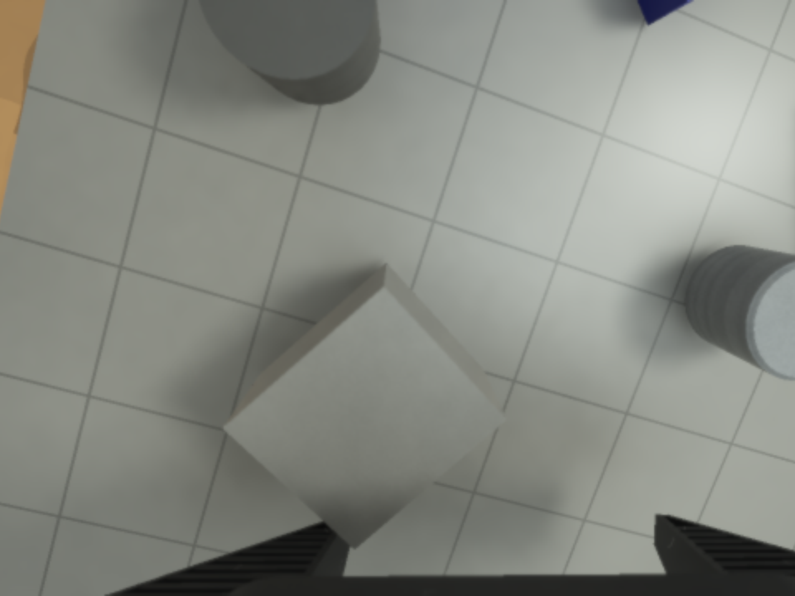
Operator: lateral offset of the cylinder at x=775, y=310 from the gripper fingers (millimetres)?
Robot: right 62
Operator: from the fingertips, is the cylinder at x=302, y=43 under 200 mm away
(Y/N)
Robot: Y.
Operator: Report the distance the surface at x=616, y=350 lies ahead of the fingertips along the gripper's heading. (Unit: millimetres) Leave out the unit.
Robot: 26
